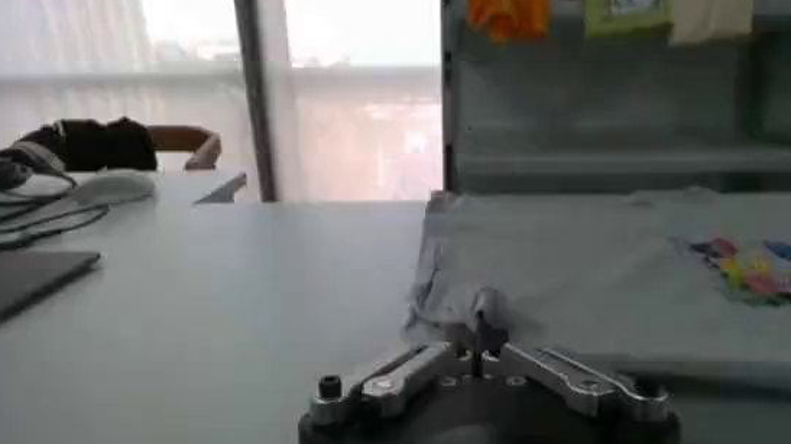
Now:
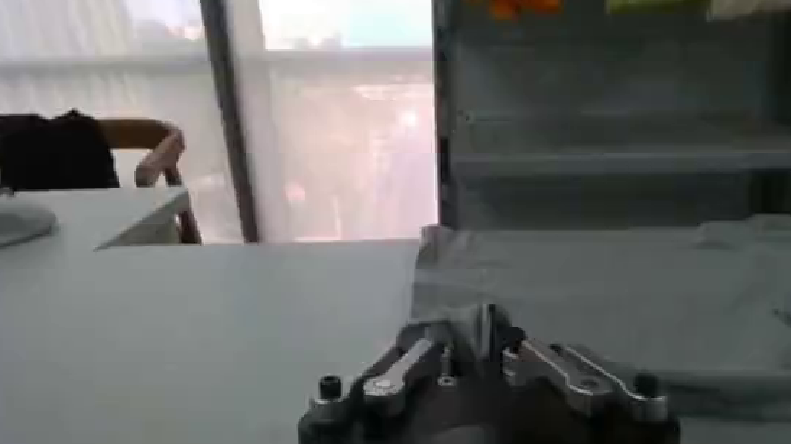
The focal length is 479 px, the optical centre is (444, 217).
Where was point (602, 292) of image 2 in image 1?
[553, 229]
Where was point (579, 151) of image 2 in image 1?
[564, 154]
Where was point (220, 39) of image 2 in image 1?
[254, 60]
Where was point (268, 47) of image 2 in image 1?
[293, 65]
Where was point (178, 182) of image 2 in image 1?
hidden
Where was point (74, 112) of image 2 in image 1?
[126, 119]
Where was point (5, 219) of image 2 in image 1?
[120, 184]
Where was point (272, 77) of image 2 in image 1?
[297, 90]
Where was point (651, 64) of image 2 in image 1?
[632, 82]
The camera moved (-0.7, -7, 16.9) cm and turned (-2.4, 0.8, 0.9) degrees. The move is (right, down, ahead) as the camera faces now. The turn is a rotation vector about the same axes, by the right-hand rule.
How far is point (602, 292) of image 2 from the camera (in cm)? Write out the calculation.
Same point in image 1: (553, 229)
Lens distortion: small
With the camera's turn undone = (553, 229) rotated by (2.4, -0.8, -0.9) degrees = (546, 207)
Shift in y = 207 - 292 = -85 px
Pixels from centre = 207 - 217 = -10 px
Depth = (focal length * move down - pixels from centre * move ahead) / shift = (479 * (-7) - (-10) * 16.9) / (-85) = (-3353 - (-169)) / (-85) = -3184 / (-85) = 37.5 cm
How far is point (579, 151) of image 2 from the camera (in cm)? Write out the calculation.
Same point in image 1: (564, 154)
Lens distortion: small
With the camera's turn undone = (564, 154) rotated by (2.4, -0.8, -0.9) degrees = (557, 132)
Shift in x = 557 - 579 = -22 px
Pixels from centre = 557 - 444 = 113 px
Depth = (focal length * move right - pixels from centre * move ahead) / shift = (479 * (-0.7) - 113 * 16.9) / (-22) = (-335.3 - 1909.7) / (-22) = -2245 / (-22) = 102.0 cm
